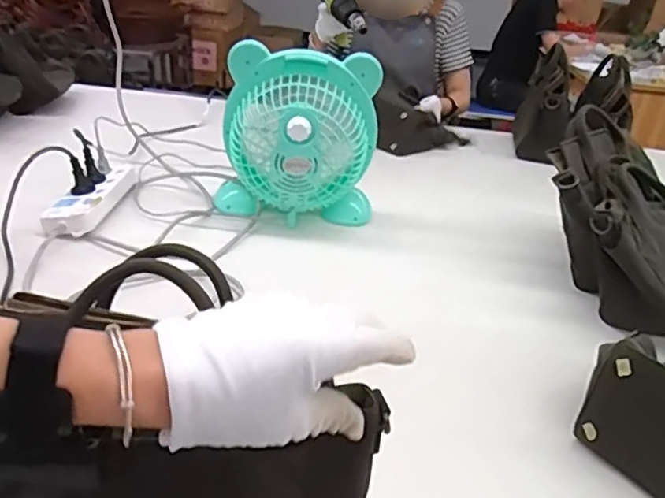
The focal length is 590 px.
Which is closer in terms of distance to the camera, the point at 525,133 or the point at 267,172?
the point at 267,172

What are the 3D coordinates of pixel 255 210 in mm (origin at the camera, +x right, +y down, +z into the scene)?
(-121, -60, 930)

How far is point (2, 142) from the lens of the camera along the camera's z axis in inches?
43.84

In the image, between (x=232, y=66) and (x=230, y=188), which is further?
(x=230, y=188)

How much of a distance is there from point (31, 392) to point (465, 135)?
4.152 ft

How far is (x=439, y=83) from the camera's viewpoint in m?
1.639

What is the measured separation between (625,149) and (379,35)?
834 mm

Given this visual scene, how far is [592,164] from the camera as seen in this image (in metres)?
0.839

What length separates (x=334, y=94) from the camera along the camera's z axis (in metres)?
0.832

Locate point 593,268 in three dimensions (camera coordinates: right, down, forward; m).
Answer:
(0.339, 0.025, 0.766)

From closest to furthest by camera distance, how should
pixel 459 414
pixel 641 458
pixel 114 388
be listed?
pixel 114 388 → pixel 641 458 → pixel 459 414

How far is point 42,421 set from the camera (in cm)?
28.4

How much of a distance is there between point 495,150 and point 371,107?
0.578 meters

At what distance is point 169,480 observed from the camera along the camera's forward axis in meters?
0.384

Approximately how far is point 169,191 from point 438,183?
50.5cm

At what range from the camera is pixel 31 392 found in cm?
27.2

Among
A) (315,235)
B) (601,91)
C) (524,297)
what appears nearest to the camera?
(524,297)

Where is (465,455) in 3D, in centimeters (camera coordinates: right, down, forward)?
(12.0, 18.6, 53.1)

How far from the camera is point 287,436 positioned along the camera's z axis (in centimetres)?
32.5

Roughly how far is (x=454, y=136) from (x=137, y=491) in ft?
3.823

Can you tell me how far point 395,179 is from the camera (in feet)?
3.847

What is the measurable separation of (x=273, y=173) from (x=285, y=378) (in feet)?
1.867

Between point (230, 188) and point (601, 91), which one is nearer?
point (230, 188)
